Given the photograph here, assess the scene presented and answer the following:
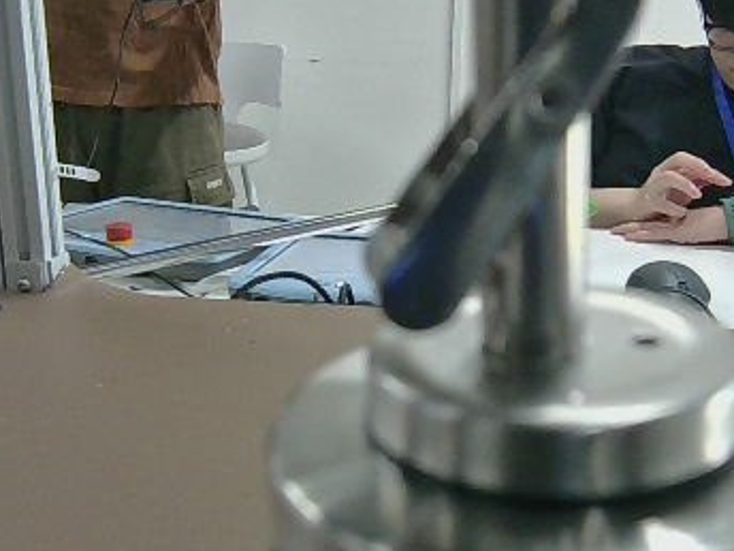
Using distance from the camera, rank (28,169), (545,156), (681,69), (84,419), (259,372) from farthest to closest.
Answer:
(681,69) → (28,169) → (259,372) → (84,419) → (545,156)

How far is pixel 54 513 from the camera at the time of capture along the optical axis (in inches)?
16.53

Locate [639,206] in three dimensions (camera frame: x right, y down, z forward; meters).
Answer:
(0.346, -0.089, 1.237)

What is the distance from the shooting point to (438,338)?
0.602 feet

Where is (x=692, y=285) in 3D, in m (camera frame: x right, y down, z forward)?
(0.331, 0.010, 0.983)

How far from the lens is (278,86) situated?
7.589 feet

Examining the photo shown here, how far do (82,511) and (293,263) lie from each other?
2.050ft

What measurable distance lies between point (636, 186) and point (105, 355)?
0.997m

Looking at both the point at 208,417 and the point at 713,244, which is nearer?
the point at 208,417

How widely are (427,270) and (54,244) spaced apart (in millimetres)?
573

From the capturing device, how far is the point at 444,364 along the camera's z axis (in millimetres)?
175

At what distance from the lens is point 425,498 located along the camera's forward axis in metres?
0.164

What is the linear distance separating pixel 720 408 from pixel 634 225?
1126mm

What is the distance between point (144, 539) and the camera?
39.9cm

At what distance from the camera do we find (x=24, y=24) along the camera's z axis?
0.637 metres

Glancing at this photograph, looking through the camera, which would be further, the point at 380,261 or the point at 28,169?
the point at 28,169

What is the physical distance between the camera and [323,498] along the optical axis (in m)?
0.169

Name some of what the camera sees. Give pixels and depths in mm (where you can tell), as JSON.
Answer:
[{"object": "brown shirt", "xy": [82, 13]}, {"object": "silver collar", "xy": [564, 539], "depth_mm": 153}]
